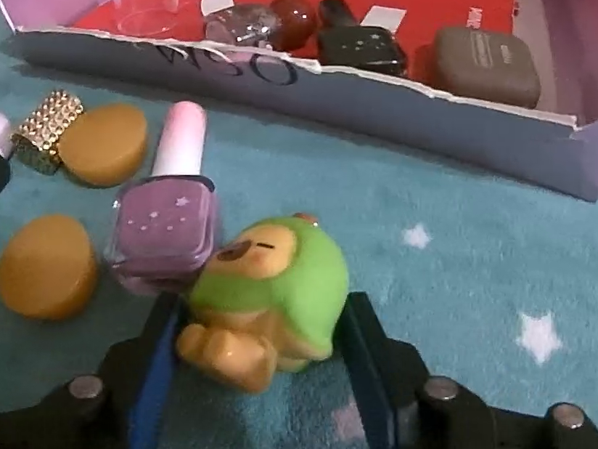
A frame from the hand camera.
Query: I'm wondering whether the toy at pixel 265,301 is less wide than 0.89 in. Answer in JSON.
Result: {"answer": false}
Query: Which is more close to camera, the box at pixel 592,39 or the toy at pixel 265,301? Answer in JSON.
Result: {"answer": "toy"}
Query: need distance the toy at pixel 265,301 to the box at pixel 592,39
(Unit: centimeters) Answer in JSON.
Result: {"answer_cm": 20.8}
